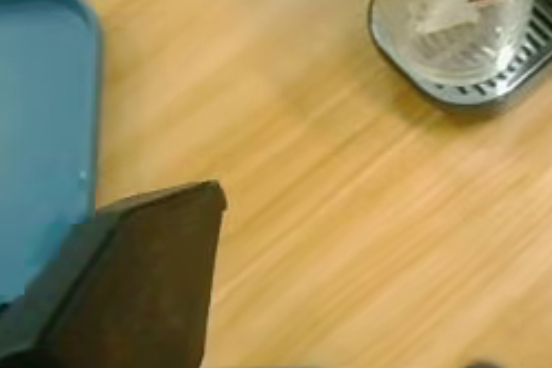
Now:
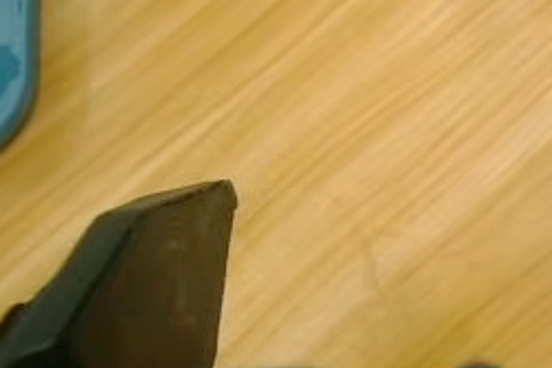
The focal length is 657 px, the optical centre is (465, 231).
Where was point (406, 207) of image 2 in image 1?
[401, 354]
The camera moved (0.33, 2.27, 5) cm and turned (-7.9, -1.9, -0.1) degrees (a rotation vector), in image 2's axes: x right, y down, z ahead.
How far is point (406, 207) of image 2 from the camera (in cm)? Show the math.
Same point in image 1: (401, 354)
Lens distortion: small
Without the rotation = (401, 354) rotated by (7.9, 1.9, 0.1) degrees = (424, 262)
Parallax in y = 262 − 207 = 55 px
Pixels from centre = 262 − 231 = 31 px
Depth = (focal length × move down − pixels from centre × move ahead) / parallax = (657 × 2.27 − 31 × 5) / 55 = (1491.39 − 155) / 55 = 1336.39 / 55 = 24.3 cm
